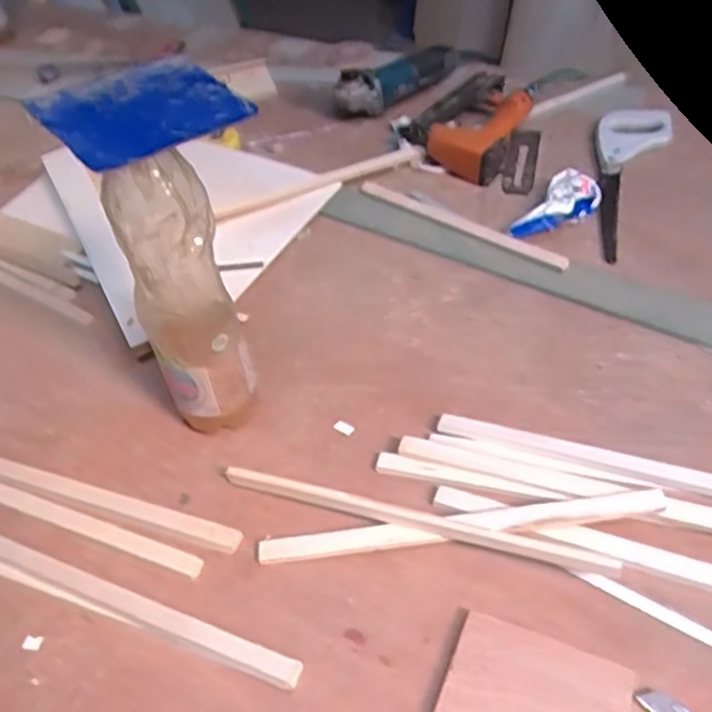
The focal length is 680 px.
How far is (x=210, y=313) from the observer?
61.3cm

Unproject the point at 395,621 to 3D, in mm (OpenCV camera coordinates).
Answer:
(32, 218, 554)

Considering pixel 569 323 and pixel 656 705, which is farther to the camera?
pixel 569 323

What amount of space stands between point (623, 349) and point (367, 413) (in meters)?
0.284

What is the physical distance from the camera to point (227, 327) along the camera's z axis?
2.073 feet

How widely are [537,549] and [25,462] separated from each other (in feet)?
1.764

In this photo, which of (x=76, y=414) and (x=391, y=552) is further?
(x=76, y=414)

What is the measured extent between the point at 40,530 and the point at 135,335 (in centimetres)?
23.9

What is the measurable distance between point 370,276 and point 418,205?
0.163m

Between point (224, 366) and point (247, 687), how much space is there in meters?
0.275

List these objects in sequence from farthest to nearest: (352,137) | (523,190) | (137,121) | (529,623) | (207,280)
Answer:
(352,137), (523,190), (207,280), (529,623), (137,121)

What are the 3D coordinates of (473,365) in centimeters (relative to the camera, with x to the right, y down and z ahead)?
(12.7, 1.0, 73.1)

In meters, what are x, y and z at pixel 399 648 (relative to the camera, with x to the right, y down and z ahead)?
(0.035, 0.233, 0.538)

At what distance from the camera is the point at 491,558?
567 millimetres

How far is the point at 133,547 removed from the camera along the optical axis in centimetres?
62.8

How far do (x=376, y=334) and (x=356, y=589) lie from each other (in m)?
0.303

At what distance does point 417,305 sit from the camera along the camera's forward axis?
0.807 metres

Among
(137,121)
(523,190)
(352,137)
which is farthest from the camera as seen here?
(352,137)

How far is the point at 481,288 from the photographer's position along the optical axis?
81.7 centimetres

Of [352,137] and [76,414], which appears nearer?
[76,414]

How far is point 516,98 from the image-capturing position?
1035mm

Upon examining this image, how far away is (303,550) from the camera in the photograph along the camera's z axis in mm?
604

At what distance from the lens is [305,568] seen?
1.948ft
